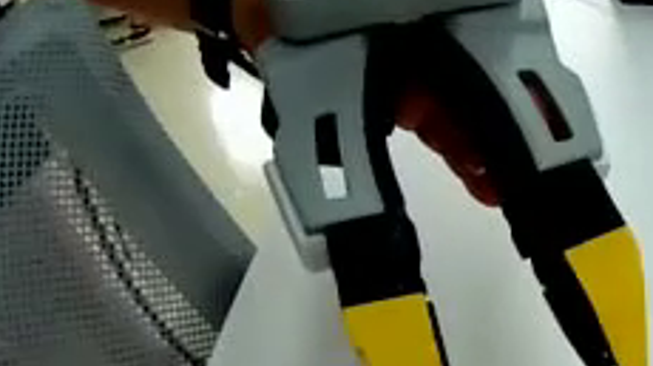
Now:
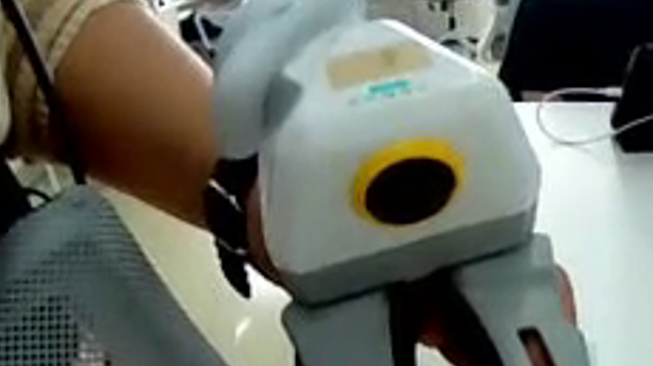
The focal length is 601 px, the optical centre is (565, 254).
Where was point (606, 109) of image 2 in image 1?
out of view
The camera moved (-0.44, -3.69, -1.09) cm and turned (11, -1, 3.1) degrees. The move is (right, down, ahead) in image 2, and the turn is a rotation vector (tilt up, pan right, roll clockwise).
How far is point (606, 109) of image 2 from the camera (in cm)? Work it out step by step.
In image 1: out of view, so can't triangulate
Estimated depth ≈ 73.7 cm
